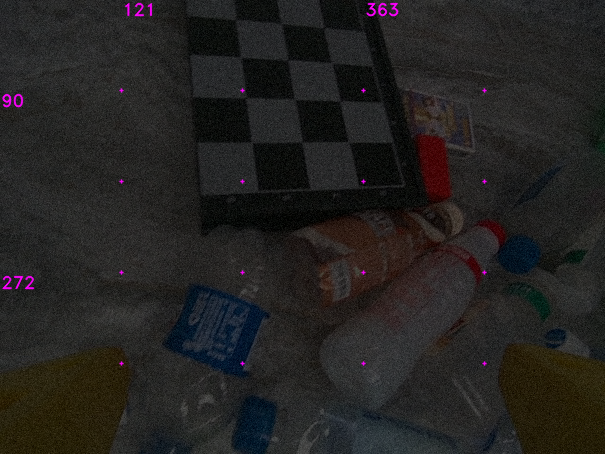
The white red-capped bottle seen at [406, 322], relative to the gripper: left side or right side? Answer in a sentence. The answer is right.
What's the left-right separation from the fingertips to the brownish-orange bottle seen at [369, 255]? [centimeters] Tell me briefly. Around 3.9 cm right.
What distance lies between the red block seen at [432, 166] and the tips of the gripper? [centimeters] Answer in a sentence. The red block seen at [432, 166] is 27.9 cm away.
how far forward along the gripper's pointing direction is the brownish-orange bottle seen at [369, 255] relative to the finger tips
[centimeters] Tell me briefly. Around 15.2 cm forward.
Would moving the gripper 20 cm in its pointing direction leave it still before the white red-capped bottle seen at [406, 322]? No.
